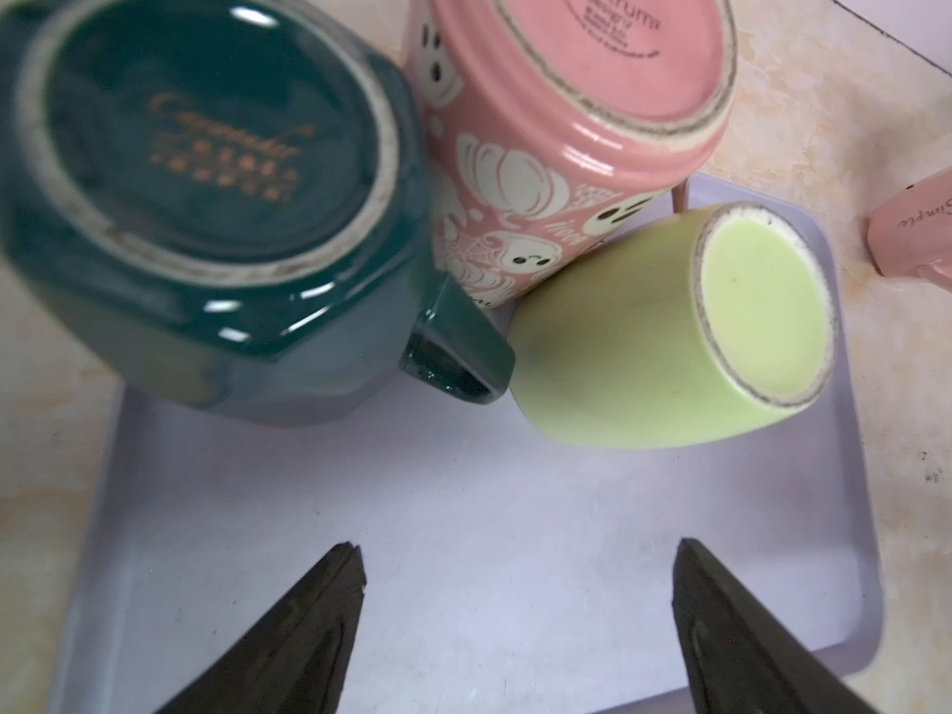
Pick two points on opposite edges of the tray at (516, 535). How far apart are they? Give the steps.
Actual size ≈ 38.8 cm
Edge pixels: (80, 571), (870, 514)
Size in the image = √((870 - 80)² + (571 - 514)²) = 792 px
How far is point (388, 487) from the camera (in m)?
0.160
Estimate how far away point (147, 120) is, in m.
0.057
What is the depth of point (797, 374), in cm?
11.1
